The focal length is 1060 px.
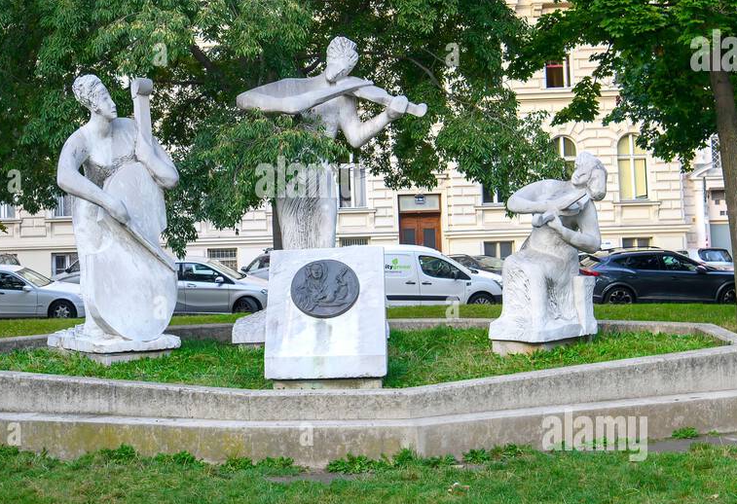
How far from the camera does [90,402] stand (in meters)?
7.47

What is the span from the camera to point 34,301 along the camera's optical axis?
78.2 feet

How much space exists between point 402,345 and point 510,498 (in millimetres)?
4119

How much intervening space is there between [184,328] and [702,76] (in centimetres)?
952

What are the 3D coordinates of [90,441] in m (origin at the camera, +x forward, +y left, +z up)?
(7.25, 1.93, -1.31)

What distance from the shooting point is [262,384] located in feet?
26.3

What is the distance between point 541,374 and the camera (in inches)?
307

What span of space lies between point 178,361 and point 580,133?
30.9 metres

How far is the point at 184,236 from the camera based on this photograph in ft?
47.5

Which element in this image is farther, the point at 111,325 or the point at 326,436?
the point at 111,325

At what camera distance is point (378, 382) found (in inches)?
303

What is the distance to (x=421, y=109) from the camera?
8914 mm

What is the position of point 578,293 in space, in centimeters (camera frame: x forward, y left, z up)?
(985, -193, -38)

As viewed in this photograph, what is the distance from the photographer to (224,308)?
2306 cm

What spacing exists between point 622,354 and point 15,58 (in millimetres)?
9067

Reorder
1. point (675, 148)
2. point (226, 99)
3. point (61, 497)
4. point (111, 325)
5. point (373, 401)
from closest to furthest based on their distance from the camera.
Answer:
1. point (61, 497)
2. point (373, 401)
3. point (111, 325)
4. point (226, 99)
5. point (675, 148)

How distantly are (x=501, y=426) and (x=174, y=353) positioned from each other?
10.7ft

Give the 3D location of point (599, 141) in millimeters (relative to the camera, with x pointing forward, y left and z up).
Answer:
(38210, -8221, 3955)

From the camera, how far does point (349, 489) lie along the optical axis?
6.20 metres

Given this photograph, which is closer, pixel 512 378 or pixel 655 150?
pixel 512 378

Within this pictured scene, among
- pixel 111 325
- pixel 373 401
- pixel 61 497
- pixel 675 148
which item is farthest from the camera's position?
pixel 675 148

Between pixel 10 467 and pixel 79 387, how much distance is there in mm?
807
